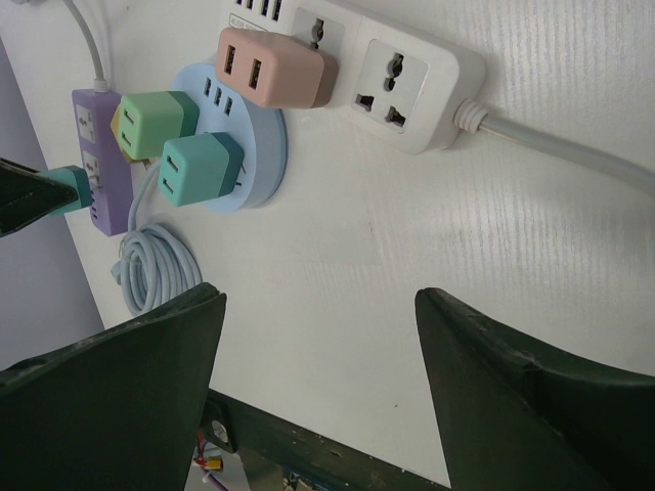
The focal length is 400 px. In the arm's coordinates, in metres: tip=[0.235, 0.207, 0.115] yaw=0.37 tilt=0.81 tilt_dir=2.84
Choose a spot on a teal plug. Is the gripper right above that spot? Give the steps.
Teal plug: pixel (201, 164)
Going straight down, the gripper lands at: (439, 219)
Offset right in the picture ≈ -0.127 m
Offset up in the picture ≈ 0.023 m
Picture right, in the arm's axes = (cos(yaw), sin(yaw)) = (cos(0.37), sin(0.37)) = (0.932, 0.362)
Picture up, in the arm's axes = (-sin(yaw), cos(yaw)) = (-0.362, 0.932)
Move = offset right × picture right + offset up × picture up = -0.127 × (0.932, 0.362) + 0.023 × (-0.362, 0.932) = (-0.127, -0.025) m
Goal = tip + move = (0.235, 0.207) + (-0.127, -0.025) = (0.108, 0.182) m
Distance to move = √((-0.127)² + (-0.025)²) = 0.129 m
Lined up (within 0.02 m)? 0.129 ≥ 0.02, so no
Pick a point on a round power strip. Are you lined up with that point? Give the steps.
Round power strip: pixel (258, 128)
Going straight down, the gripper lands at: (439, 219)
Offset right in the picture ≈ -0.117 m
Offset up in the picture ≈ 0.041 m
Picture right, in the arm's axes = (cos(yaw), sin(yaw)) = (cos(0.37), sin(0.37)) = (0.932, 0.362)
Picture up, in the arm's axes = (-sin(yaw), cos(yaw)) = (-0.362, 0.932)
Move = offset right × picture right + offset up × picture up = -0.117 × (0.932, 0.362) + 0.041 × (-0.362, 0.932) = (-0.124, -0.004) m
Goal = tip + move = (0.235, 0.207) + (-0.124, -0.004) = (0.111, 0.203) m
Distance to move = √((-0.124)² + (-0.004)²) = 0.124 m
Lined up (within 0.02 m)? 0.124 ≥ 0.02, so no
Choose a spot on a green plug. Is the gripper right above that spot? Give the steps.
Green plug: pixel (154, 118)
Going straight down, the gripper lands at: (439, 219)
Offset right in the picture ≈ -0.174 m
Offset up in the picture ≈ 0.047 m
Picture right, in the arm's axes = (cos(yaw), sin(yaw)) = (cos(0.37), sin(0.37)) = (0.932, 0.362)
Picture up, in the arm's axes = (-sin(yaw), cos(yaw)) = (-0.362, 0.932)
Move = offset right × picture right + offset up × picture up = -0.174 × (0.932, 0.362) + 0.047 × (-0.362, 0.932) = (-0.179, -0.019) m
Goal = tip + move = (0.235, 0.207) + (-0.179, -0.019) = (0.056, 0.188) m
Distance to move = √((-0.179)² + (-0.019)²) = 0.180 m
Lined up (within 0.02 m)? 0.180 ≥ 0.02, so no
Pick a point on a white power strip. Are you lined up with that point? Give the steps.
White power strip: pixel (405, 79)
Going straight down, the gripper lands at: (439, 219)
Offset right in the picture ≈ -0.011 m
Offset up in the picture ≈ 0.072 m
Picture right, in the arm's axes = (cos(yaw), sin(yaw)) = (cos(0.37), sin(0.37)) = (0.932, 0.362)
Picture up, in the arm's axes = (-sin(yaw), cos(yaw)) = (-0.362, 0.932)
Move = offset right × picture right + offset up × picture up = -0.011 × (0.932, 0.362) + 0.072 × (-0.362, 0.932) = (-0.036, 0.063) m
Goal = tip + move = (0.235, 0.207) + (-0.036, 0.063) = (0.199, 0.270) m
Distance to move = √((-0.036)² + 0.063²) = 0.073 m
Lined up (within 0.02 m)? 0.073 ≥ 0.02, so no
